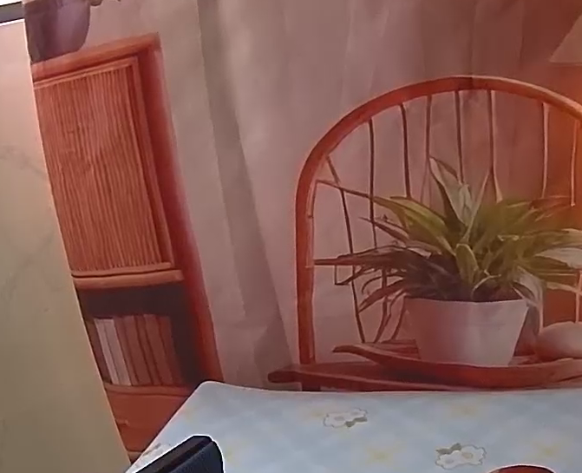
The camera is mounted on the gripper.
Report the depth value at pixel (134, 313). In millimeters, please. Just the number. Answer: 844
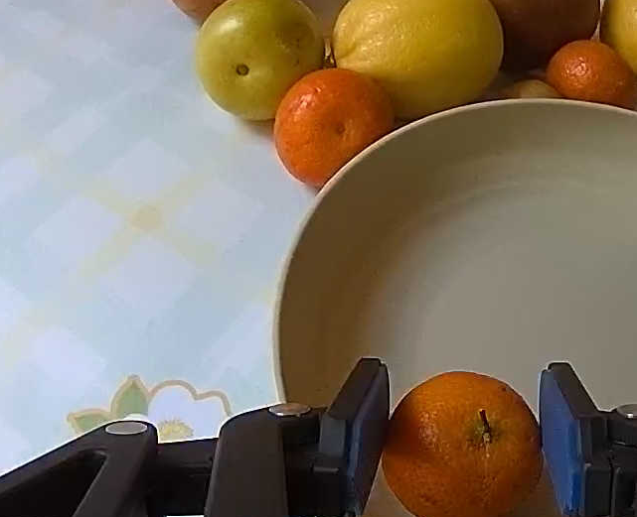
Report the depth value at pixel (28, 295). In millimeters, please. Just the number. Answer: 216
